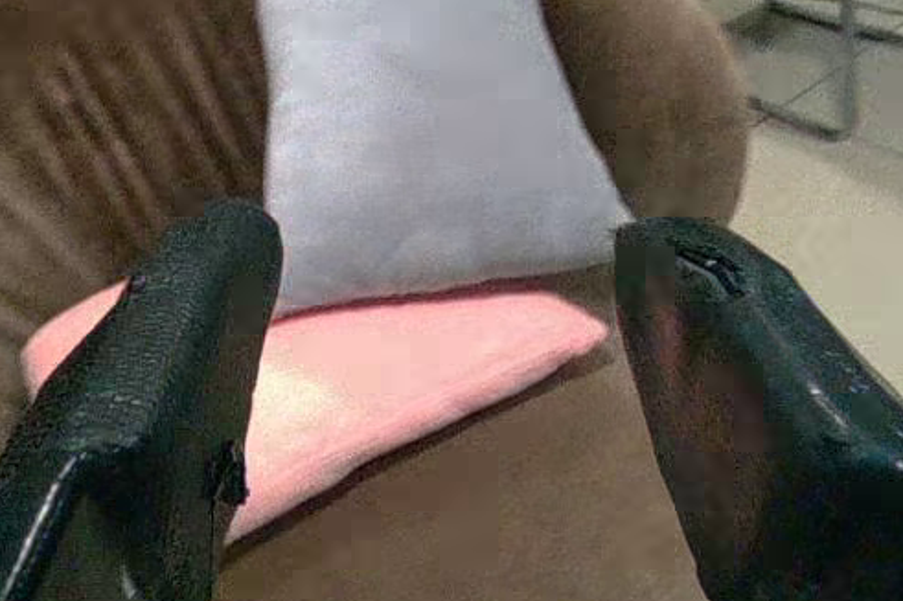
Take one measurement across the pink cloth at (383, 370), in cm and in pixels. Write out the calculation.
Real span ≈ 10.0 cm
Edges: (351, 307), (418, 436)
Apparent span = sqrt((418 - 351)^2 + (436 - 307)^2) = 145 px
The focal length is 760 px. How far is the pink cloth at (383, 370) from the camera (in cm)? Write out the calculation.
Depth = focal length * real span / apparent span = 760 * 10.0 / 145 = 52.4 cm
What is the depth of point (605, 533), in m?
0.49
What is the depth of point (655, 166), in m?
0.65
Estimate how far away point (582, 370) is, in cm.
59.6
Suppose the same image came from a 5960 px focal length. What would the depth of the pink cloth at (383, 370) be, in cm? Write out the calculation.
Depth = focal length * real span / apparent span = 5960 * 10.0 / 145 = 411.0 cm
